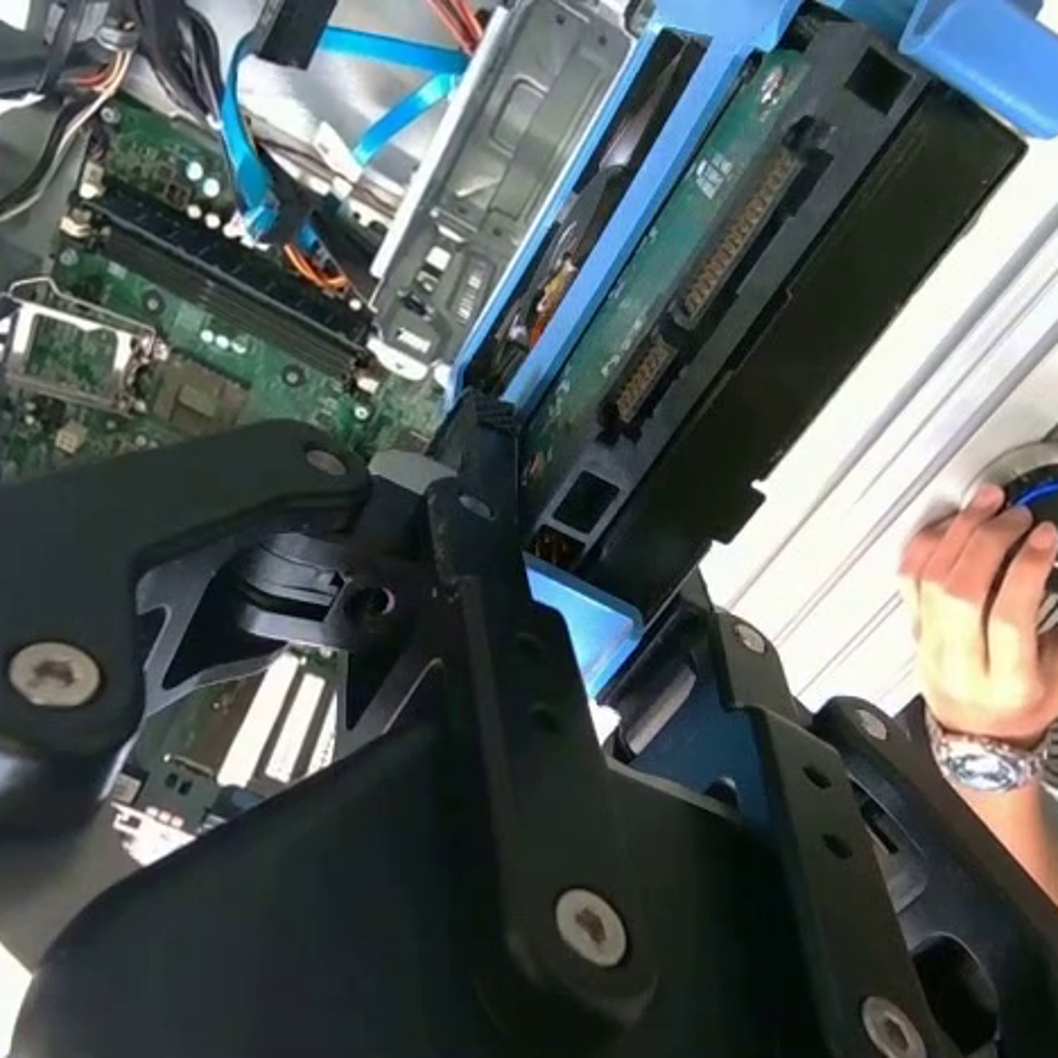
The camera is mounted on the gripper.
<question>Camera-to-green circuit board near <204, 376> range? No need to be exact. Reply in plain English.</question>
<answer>I'd estimate 0.45 m.</answer>
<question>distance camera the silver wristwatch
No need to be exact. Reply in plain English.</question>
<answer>It's roughly 0.52 m from the lens.</answer>
